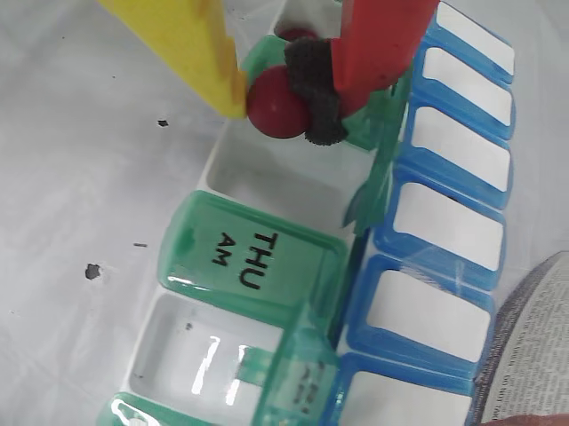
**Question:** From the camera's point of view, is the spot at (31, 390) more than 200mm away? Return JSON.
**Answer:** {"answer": false}

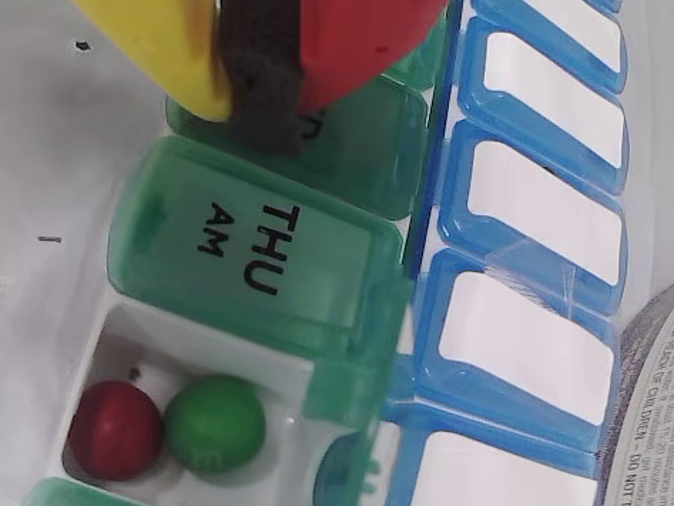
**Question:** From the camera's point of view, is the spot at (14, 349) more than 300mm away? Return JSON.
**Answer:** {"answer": false}

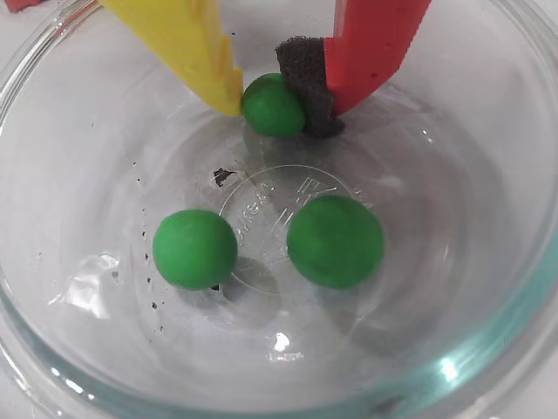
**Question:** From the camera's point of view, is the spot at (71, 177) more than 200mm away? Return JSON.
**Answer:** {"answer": false}

